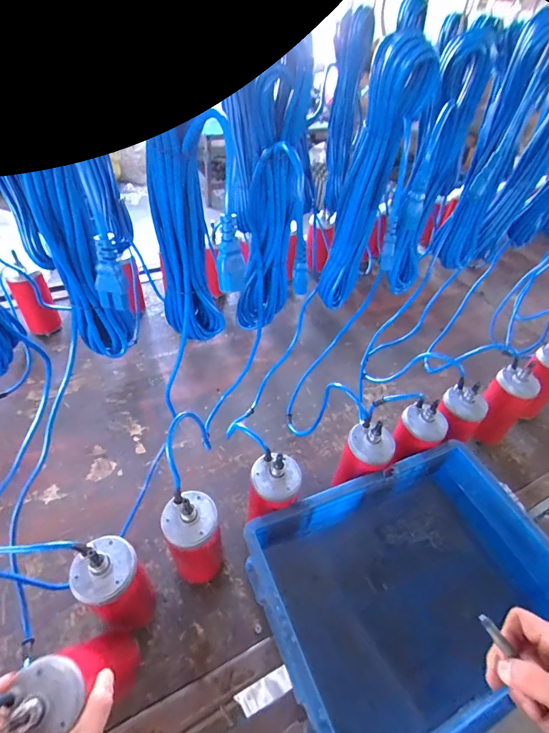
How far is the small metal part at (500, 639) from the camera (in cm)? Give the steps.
Edges: (480, 615), (513, 658)
Physical size: about 5.5 cm
Size in pixels = sqrt((513 - 480)^2 + (658 - 615)^2) = 54 px
Focal length: about 380 px
Depth = focal length * physical size / size in pixels = 380 * 5.5 / 54 = 38.7 cm
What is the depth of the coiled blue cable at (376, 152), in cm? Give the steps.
Edges: (407, 29), (336, 308)
Physical size: about 39.1 cm
Size in pixels = sqrt((407 - 336)^2 + (308 - 29)^2) = 288 px
Depth = focal length * physical size / size in pixels = 380 * 39.1 / 288 = 51.6 cm
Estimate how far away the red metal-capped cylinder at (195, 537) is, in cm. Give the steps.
Edges: (185, 491), (200, 584)
Physical size: about 13.8 cm
Size in pixels = sqrt((200 - 185)^2 + (584 - 491)^2) = 94 px
Depth = focal length * physical size / size in pixels = 380 * 13.8 / 94 = 55.8 cm
